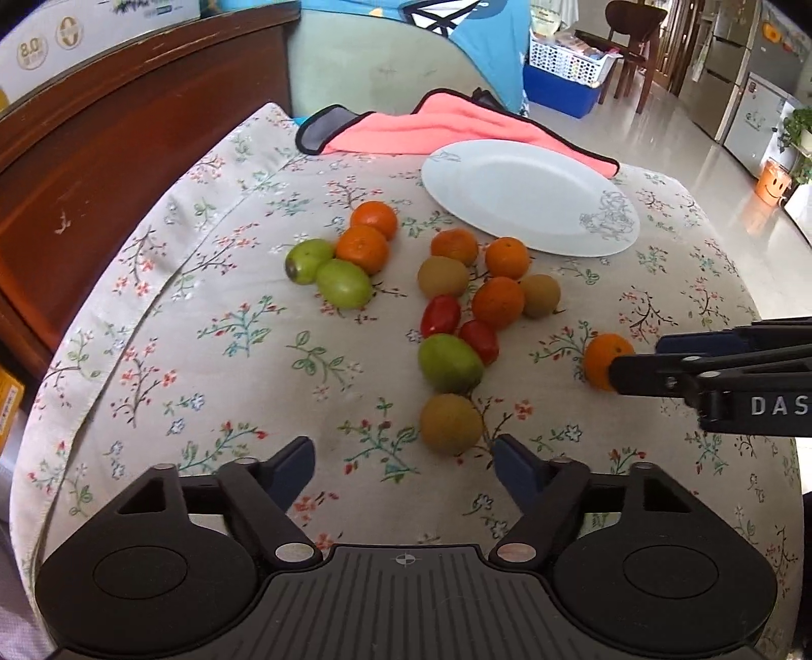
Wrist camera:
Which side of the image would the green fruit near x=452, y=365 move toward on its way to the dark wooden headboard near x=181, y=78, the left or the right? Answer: Left
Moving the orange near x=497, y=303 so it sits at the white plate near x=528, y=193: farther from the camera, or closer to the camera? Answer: Farther
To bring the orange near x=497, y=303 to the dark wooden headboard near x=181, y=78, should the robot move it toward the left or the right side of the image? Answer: Left
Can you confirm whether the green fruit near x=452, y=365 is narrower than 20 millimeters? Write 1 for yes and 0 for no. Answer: 0
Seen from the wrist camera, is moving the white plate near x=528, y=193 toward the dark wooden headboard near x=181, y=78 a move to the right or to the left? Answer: Left
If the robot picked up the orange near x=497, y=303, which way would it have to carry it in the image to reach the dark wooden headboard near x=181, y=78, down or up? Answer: Up
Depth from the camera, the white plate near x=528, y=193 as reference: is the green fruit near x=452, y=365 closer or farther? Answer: Closer
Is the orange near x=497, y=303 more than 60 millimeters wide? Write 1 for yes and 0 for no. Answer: 0
